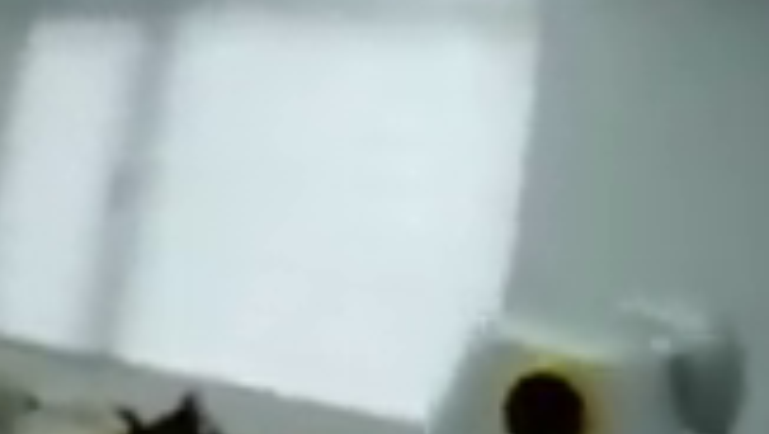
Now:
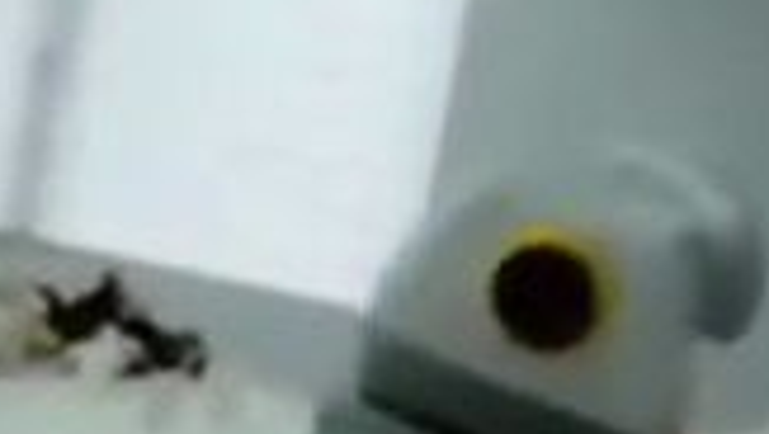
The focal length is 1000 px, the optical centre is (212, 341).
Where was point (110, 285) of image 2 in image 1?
[189, 406]
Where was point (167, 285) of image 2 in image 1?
[245, 405]
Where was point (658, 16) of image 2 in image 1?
[721, 118]
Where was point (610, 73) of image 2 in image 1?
[677, 178]
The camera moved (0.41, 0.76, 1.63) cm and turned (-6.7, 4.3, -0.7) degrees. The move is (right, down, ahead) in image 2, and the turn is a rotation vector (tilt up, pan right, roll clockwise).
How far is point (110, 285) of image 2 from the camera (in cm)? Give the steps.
Same point in image 1: (189, 406)
Lens distortion: small
With the camera's turn undone = (189, 406) rotated by (6.7, -4.3, 0.7) degrees = (114, 288)
Shift in x = 114 - 110 = 4 px, too small to triangulate
Depth by eye ~ 202.0 cm
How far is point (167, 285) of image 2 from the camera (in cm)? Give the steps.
Same point in image 1: (245, 405)
Lens distortion: small
With the camera's turn undone = (245, 405) rotated by (6.7, -4.3, 0.7) degrees = (170, 288)
Shift in x = 170 - 167 = 3 px, too small to triangulate
Depth by eye ~ 267.5 cm
